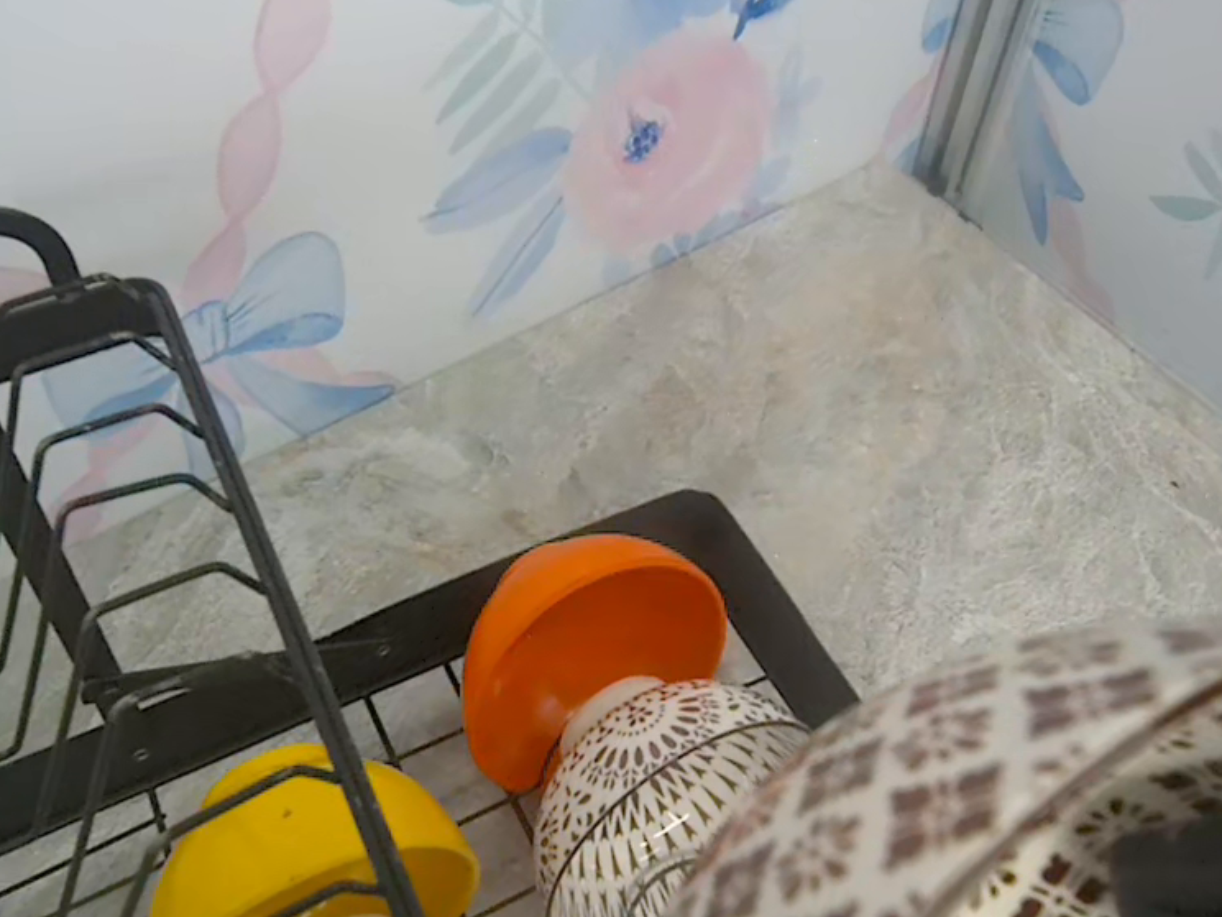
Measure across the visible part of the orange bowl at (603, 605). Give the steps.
Actual size ~ 10.2 cm
Opposite edges: (463, 710), (697, 567)
Apparent size = sqrt((697 - 463)**2 + (710 - 567)**2) = 274 px
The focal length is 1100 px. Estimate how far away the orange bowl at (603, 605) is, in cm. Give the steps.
Distance = focal length * actual size / apparent size = 1100 * 10.2 / 274 = 40.9 cm
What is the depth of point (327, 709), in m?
0.212
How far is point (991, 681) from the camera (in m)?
0.084
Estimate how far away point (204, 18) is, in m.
0.424
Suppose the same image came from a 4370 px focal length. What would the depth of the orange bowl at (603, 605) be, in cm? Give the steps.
Distance = focal length * actual size / apparent size = 4370 * 10.2 / 274 = 162.7 cm
